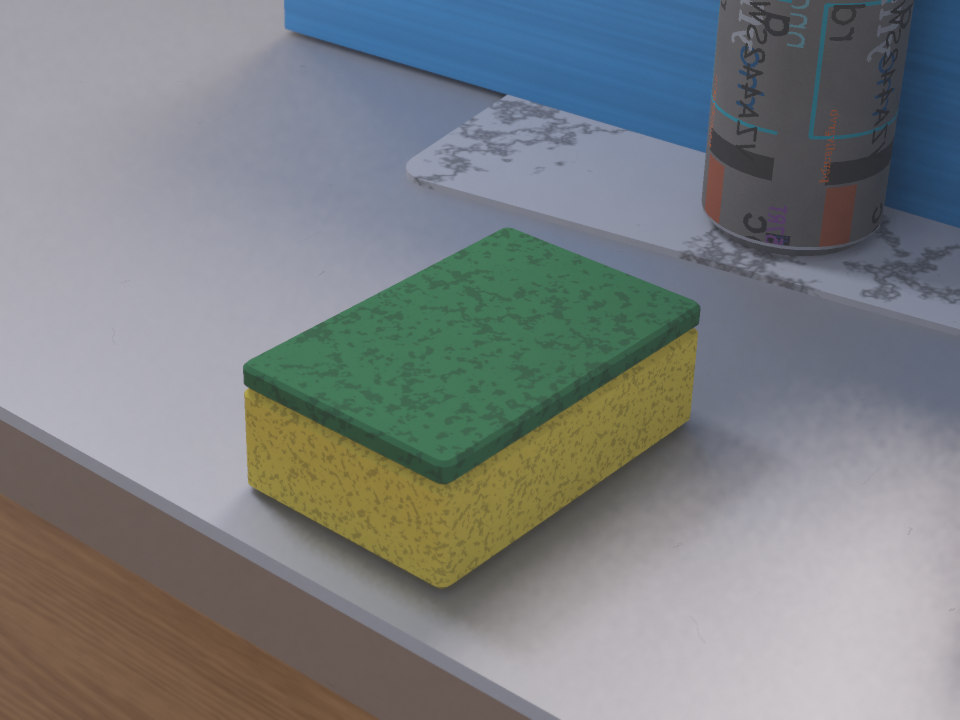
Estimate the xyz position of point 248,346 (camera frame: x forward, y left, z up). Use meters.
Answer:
(0.508, 0.061, 0.004)

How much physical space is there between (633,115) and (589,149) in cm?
2.2

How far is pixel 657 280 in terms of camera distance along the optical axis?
545 millimetres

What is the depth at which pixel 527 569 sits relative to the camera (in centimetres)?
42.7

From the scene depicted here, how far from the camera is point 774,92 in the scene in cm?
52.9

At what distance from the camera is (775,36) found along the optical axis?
20.53 inches

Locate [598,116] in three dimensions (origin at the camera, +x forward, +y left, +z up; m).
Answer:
(0.634, -0.039, 0.080)

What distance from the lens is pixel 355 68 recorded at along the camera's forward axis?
26.54 inches

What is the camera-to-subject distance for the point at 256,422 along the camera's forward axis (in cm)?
43.8

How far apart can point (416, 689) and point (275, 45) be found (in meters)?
0.341

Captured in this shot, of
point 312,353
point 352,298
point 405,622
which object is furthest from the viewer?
point 352,298

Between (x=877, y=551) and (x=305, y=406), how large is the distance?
0.435 feet

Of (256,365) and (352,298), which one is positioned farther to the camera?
(352,298)

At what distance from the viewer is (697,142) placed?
61.5 cm

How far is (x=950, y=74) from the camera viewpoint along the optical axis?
555mm

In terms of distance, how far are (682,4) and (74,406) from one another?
0.770ft

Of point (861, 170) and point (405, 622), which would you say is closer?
point (405, 622)
